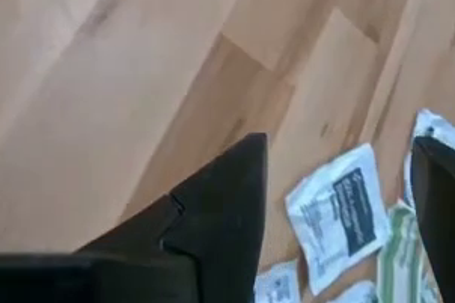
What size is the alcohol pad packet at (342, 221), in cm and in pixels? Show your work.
Actual size ≈ 4.9 cm
Edges: (325, 164), (355, 263)
Size in the image = √((355 - 325)² + (263 - 164)²) = 103 px
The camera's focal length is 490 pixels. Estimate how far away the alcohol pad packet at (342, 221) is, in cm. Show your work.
Depth = focal length · actual size / size in the image = 490 · 4.9 / 103 = 23.3 cm
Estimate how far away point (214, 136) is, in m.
0.19
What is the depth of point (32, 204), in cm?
14.6
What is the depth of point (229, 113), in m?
0.19
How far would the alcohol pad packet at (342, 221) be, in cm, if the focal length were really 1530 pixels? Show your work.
Depth = focal length · actual size / size in the image = 1530 · 4.9 / 103 = 72.8 cm
